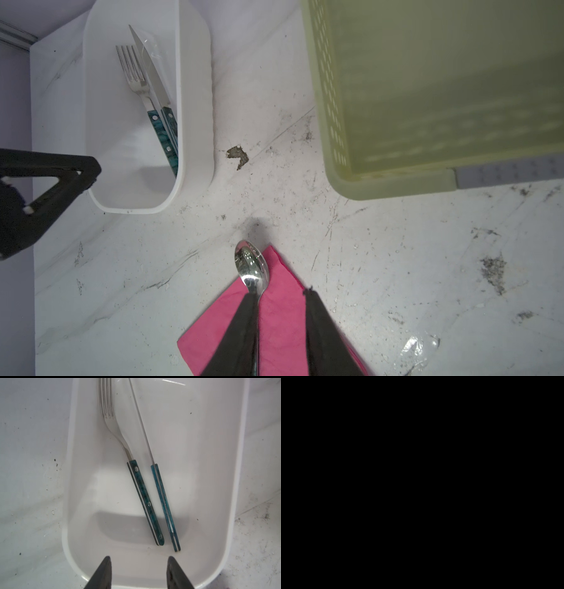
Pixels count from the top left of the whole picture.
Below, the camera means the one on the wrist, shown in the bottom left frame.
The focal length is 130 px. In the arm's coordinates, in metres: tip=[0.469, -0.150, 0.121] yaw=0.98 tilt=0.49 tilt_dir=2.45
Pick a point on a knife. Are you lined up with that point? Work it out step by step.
Knife: pixel (163, 499)
Spot straight below the gripper: (135, 528)
Offset right in the image: about 0.037 m
Offset up in the image: about 0.039 m
Image right, in the arm's axes = (cos(yaw), sin(yaw)) = (cos(0.98), sin(0.98)) = (0.557, 0.830)
Image up, in the arm's axes = (-sin(yaw), cos(yaw)) = (-0.830, 0.557)
Move = offset right * image right + offset up * image up = 0.037 * (0.557, 0.830) + 0.039 * (-0.830, 0.557) = (-0.012, 0.052) m
Target = tip + move = (0.469, -0.150) + (-0.012, 0.052) = (0.457, -0.098) m
Distance to move = sqrt((-0.012)^2 + 0.052^2) = 0.053 m
Lined up (within 0.02 m)? 0.053 >= 0.02, so no
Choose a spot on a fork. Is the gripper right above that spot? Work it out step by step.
Fork: pixel (144, 497)
Spot straight below the gripper: (135, 528)
Offset right in the image: about 0.010 m
Offset up in the image: about 0.042 m
Image right, in the arm's axes = (cos(yaw), sin(yaw)) = (cos(0.98), sin(0.98)) = (0.557, 0.830)
Image up, in the arm's axes = (-sin(yaw), cos(yaw)) = (-0.830, 0.557)
Move = offset right * image right + offset up * image up = 0.010 * (0.557, 0.830) + 0.042 * (-0.830, 0.557) = (-0.029, 0.032) m
Target = tip + move = (0.469, -0.150) + (-0.029, 0.032) = (0.440, -0.118) m
Distance to move = sqrt((-0.029)^2 + 0.032^2) = 0.043 m
Lined up (within 0.02 m)? 0.043 >= 0.02, so no
